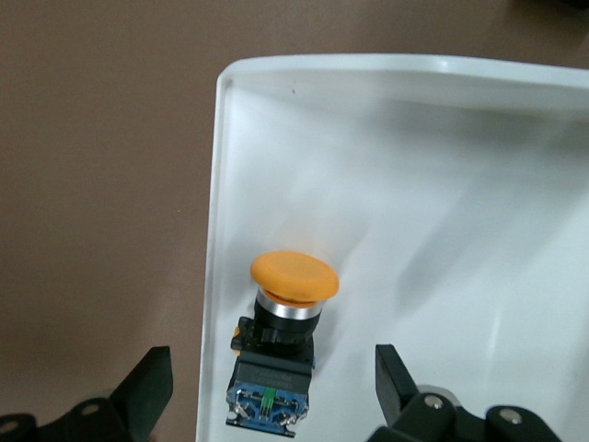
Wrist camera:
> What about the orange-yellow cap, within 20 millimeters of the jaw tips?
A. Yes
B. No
B. No
